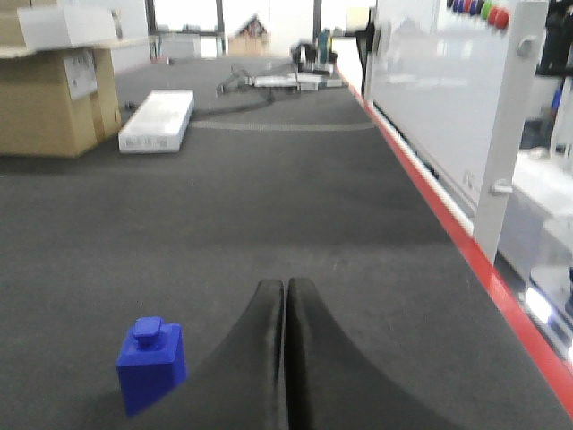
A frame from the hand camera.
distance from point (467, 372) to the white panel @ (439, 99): 61.5 centimetres
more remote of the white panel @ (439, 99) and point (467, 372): The white panel @ (439, 99)
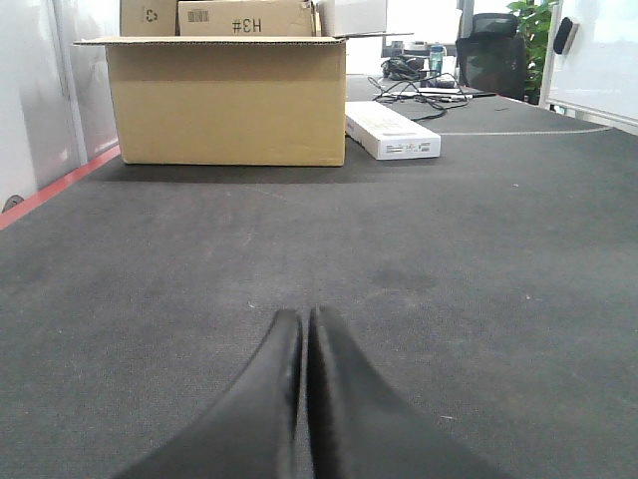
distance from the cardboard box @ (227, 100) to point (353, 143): 36.5 centimetres
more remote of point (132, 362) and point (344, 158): Point (344, 158)
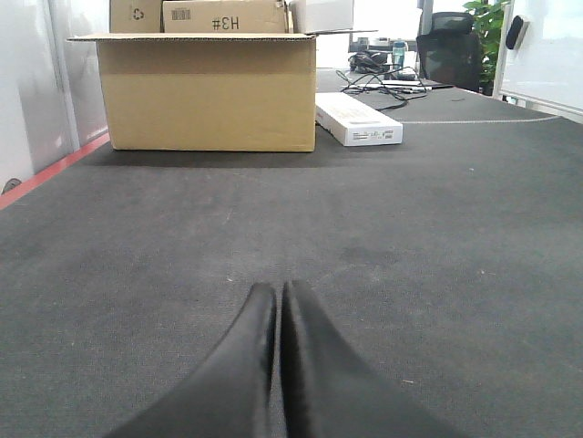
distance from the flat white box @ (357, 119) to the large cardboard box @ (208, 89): 37.4 centimetres
